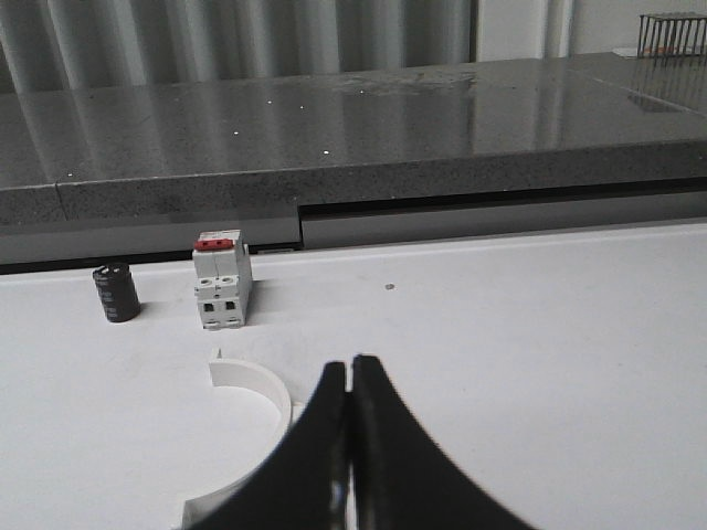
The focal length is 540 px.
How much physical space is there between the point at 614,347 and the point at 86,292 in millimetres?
482

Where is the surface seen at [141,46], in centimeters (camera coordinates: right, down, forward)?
(-38.5, -38.0, 101.6)

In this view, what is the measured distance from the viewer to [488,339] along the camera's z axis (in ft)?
1.418

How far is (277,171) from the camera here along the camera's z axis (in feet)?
1.768

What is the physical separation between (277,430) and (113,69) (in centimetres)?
94.4

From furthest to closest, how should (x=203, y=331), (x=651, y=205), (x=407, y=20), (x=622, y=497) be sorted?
(x=407, y=20) > (x=651, y=205) > (x=203, y=331) > (x=622, y=497)

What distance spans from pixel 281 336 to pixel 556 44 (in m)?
0.910

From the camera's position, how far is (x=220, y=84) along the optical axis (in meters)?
1.018

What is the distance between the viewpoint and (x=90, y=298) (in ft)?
1.752

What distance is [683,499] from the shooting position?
294 mm

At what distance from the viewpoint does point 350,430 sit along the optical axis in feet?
0.302

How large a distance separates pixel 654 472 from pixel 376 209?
0.361 m

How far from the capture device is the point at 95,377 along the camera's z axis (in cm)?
42.4

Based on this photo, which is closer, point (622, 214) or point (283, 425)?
point (283, 425)

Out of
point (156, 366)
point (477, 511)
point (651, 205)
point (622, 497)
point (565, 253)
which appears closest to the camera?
point (477, 511)

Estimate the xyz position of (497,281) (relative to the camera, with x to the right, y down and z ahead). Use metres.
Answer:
(0.139, 0.027, 0.513)

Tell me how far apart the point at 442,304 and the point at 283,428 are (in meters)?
0.196

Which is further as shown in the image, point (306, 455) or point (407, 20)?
point (407, 20)

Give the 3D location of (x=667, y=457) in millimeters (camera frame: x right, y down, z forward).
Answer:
(185, 120, 320)

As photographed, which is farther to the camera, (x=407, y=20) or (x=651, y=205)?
(x=407, y=20)

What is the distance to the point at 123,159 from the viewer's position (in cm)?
59.5

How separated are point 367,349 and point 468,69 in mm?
738

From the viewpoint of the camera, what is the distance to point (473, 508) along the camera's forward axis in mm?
64
